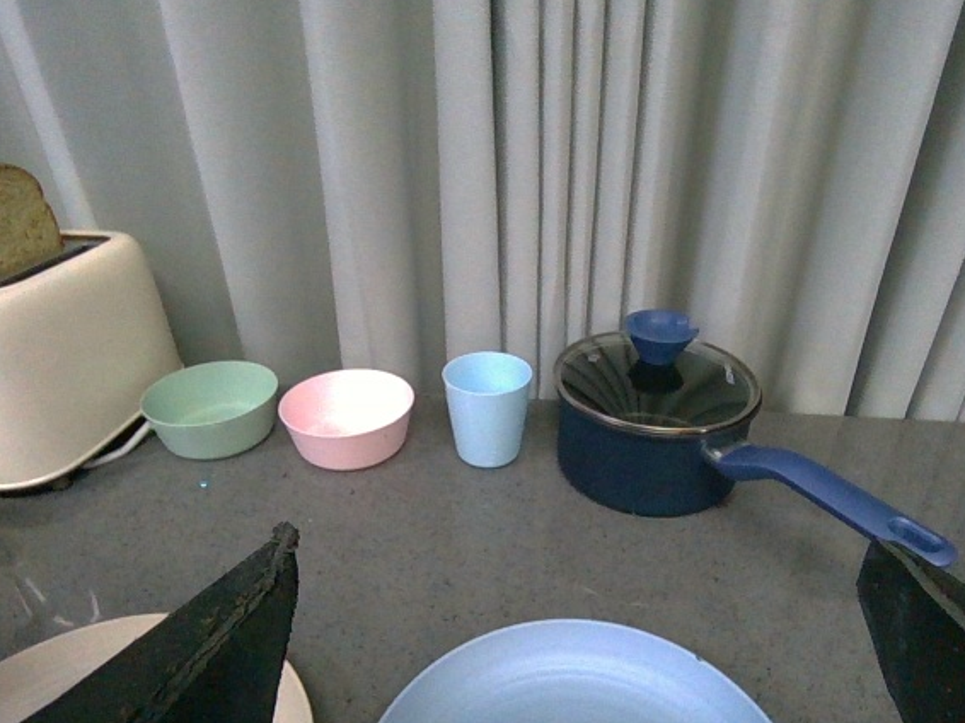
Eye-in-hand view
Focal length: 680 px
What is the up/down distance the TCP must travel in the tool frame to align with the beige plate located at (14, 688)? (in centimetres) Use signs: + is down. +25.3
If we only count the gripper's forward direction, how far is the long handle located at (742, 461) from the fingertips? (in centimetres) 31.6
Which way, and how far, should the hand shift sideways to be centered on the beige plate located at (14, 688)? (in centimetres) Use signs: + is right. -28.8
How far forward is the beige plate located at (14, 688), measured from the fingertips along where the gripper points? (in centimetres) 16.8
How far laterally do the gripper fingers have to travel to be aligned with the long handle located at (742, 461)? (in centimetres) Positive means right. +14.8
